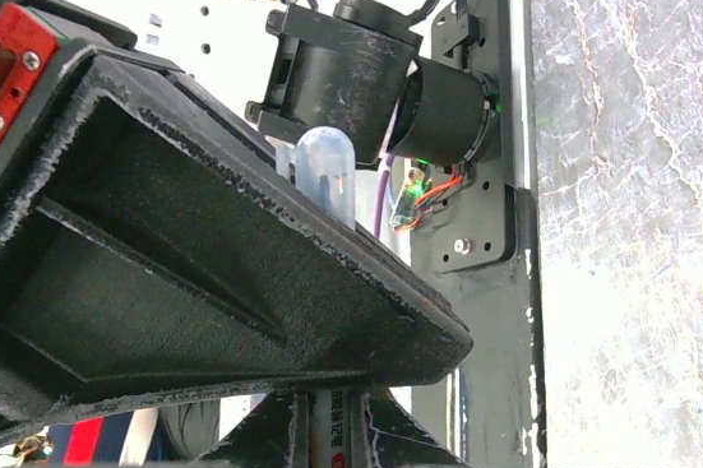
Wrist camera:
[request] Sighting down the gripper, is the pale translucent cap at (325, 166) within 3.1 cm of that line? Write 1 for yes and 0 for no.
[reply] 0
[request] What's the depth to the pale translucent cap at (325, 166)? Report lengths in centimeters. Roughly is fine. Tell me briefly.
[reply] It's 11 cm away.
